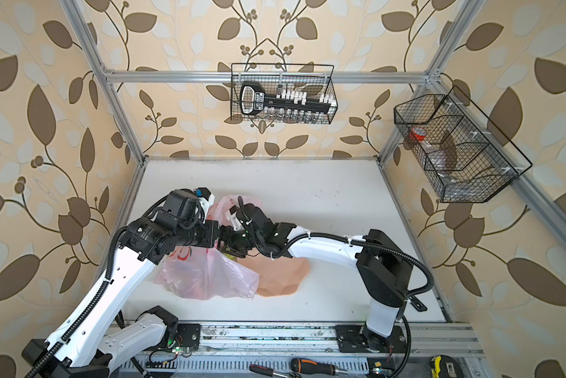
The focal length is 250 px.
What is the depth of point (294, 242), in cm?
58.9
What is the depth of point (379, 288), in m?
0.472
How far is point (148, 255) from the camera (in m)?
0.446
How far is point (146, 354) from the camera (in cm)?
73.3
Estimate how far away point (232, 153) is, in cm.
124.1
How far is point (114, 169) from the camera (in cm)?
106.2
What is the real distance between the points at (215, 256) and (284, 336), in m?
0.339
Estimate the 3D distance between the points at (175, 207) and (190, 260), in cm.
27.6
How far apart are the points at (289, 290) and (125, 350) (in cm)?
48.2
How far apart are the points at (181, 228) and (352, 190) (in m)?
0.823
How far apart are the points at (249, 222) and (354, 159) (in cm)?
83.7
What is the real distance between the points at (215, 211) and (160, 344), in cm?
36.0
